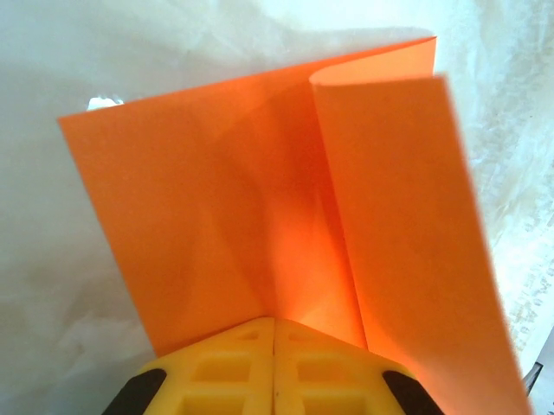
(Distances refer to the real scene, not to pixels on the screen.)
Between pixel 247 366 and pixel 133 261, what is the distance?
1.25 inches

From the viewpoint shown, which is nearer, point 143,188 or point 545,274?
point 143,188

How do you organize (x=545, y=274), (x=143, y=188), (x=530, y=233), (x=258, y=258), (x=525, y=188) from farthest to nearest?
1. (x=545, y=274)
2. (x=530, y=233)
3. (x=525, y=188)
4. (x=258, y=258)
5. (x=143, y=188)

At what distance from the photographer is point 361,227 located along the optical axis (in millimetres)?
85

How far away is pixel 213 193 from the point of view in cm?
6.6

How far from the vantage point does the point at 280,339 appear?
76 millimetres

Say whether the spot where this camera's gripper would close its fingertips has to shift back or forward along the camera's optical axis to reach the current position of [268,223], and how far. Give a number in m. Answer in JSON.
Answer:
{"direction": "back", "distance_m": 0.017}

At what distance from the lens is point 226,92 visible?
0.199 feet

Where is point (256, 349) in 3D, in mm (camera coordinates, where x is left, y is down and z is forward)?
(3, 30, 72)

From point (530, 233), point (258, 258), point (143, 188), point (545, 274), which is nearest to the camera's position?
point (143, 188)

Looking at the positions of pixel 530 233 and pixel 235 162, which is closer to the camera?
pixel 235 162

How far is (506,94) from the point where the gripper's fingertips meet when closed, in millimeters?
128

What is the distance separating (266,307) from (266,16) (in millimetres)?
64

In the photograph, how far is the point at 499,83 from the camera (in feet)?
0.410

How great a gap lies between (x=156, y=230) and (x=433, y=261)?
5.6 cm

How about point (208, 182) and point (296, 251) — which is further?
point (296, 251)

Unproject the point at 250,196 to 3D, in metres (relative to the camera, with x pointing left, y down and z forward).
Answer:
(0.004, -0.003, 0.072)

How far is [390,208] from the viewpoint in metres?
0.073

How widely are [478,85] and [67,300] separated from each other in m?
0.134

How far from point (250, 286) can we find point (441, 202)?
45 millimetres

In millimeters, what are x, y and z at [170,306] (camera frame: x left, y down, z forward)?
(21, 20, 69)

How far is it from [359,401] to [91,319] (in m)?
0.049

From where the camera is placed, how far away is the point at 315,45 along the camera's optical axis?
69mm

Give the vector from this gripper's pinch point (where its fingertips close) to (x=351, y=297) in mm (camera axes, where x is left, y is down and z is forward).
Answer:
(-25, -7, 14)

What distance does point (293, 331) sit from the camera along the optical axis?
8.1 cm

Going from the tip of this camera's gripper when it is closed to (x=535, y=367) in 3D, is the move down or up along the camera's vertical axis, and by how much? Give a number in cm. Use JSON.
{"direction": "down", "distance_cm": 23.6}

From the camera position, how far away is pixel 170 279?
6.7 cm
